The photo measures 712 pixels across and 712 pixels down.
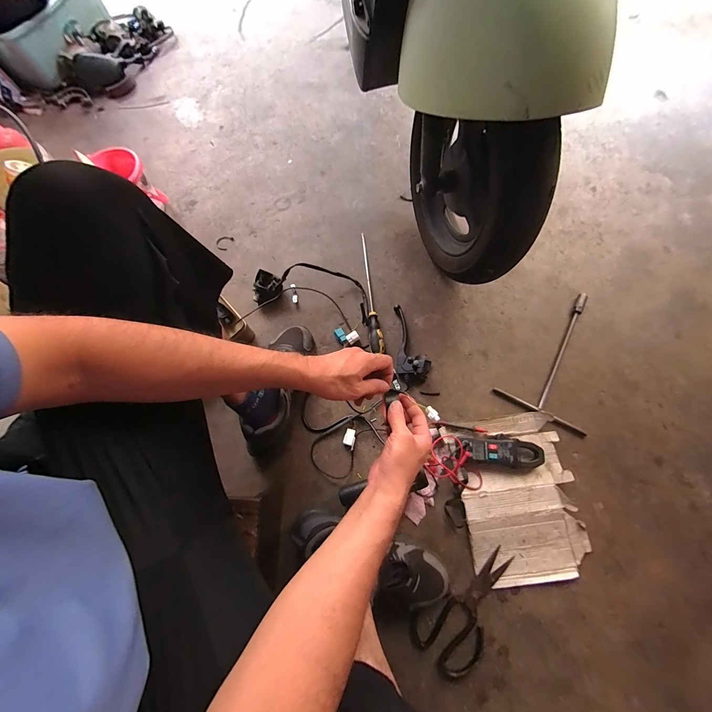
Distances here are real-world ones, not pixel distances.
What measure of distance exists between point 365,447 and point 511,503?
300 mm

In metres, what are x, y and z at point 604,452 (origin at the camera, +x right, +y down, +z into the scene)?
(0.506, 0.197, 0.612)

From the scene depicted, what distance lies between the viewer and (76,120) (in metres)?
1.02

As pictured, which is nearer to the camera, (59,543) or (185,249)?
(59,543)

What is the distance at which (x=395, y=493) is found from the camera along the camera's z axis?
0.35 m

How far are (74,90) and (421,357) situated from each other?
4.783 feet

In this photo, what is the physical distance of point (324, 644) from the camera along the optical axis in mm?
258

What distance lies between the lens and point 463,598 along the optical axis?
55.0 cm

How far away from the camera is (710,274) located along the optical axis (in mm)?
736

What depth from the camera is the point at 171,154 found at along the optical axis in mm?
931

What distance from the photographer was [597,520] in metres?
0.58

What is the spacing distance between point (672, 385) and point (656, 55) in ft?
3.96

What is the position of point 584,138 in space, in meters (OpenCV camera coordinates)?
(0.673, -0.639, 0.883)

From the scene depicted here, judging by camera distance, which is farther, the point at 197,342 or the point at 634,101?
the point at 634,101

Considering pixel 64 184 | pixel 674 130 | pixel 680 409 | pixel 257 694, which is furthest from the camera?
pixel 674 130

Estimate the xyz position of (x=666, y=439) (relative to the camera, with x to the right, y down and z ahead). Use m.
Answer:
(0.647, 0.173, 0.625)

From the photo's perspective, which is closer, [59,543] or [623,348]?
[59,543]

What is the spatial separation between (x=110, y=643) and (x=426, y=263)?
788mm

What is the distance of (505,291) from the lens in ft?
2.39

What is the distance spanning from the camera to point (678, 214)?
0.80 metres

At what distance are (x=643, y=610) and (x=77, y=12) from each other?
7.112 feet

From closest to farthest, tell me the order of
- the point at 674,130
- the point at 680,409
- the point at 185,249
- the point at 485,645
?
the point at 185,249 → the point at 485,645 → the point at 680,409 → the point at 674,130

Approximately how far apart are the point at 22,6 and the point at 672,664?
86.00 inches
